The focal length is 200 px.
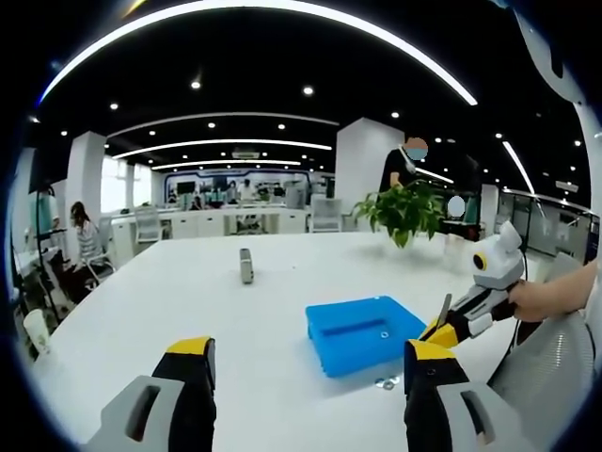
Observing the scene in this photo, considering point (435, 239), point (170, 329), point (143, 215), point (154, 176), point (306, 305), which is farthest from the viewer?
point (154, 176)

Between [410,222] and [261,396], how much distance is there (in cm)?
71.5

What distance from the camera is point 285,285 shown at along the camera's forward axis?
50.7cm

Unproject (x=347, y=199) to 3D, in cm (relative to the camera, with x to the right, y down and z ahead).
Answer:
(65.9, -87.0, 357.0)

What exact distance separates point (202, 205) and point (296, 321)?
561.7 centimetres

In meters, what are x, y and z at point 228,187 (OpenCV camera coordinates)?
(-2.346, -1.632, 5.042)

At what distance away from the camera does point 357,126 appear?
10.271 feet

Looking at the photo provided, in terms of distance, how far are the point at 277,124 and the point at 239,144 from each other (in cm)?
147.5

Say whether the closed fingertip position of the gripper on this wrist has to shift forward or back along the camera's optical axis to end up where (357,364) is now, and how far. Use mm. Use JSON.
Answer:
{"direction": "forward", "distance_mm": 112}

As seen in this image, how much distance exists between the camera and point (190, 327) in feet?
0.969

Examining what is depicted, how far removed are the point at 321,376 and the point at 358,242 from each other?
0.874 meters

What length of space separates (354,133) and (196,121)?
3.247m

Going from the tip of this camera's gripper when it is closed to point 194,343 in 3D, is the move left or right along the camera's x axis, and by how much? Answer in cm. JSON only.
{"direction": "left", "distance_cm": 6.8}

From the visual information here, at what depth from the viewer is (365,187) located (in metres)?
3.143

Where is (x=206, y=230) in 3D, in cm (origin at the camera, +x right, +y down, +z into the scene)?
(-139.4, -21.1, 235.9)

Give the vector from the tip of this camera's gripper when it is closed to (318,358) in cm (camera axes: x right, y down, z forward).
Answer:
(0.6, 10.7, 14.6)

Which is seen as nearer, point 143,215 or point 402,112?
point 143,215

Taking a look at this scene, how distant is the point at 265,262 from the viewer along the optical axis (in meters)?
0.676

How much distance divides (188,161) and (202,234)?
4113mm

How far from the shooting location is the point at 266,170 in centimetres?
512.7

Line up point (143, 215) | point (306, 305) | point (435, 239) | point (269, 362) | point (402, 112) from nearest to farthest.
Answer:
point (269, 362) < point (306, 305) < point (435, 239) < point (143, 215) < point (402, 112)

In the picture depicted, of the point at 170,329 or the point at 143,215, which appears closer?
the point at 170,329

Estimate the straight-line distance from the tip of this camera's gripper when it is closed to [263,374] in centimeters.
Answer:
17.2

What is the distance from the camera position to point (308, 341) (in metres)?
0.301

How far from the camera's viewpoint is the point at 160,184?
4957mm

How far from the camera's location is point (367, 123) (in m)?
2.969

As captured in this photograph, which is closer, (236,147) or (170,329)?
(170,329)
